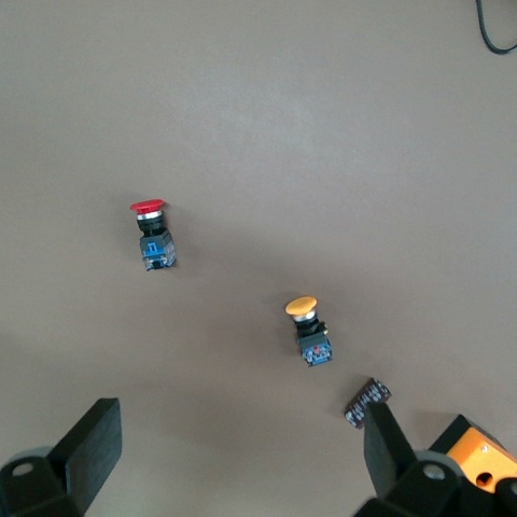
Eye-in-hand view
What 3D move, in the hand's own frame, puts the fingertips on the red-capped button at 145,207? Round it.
You'd move 0.13 meters left, 0.08 meters up and 0.32 meters forward.
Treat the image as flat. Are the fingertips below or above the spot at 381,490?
In the image, the fingertips are above the spot at 381,490.
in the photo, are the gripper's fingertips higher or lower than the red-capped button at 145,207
In the photo, the gripper's fingertips appear lower than the red-capped button at 145,207.
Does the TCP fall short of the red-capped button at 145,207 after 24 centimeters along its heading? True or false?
true
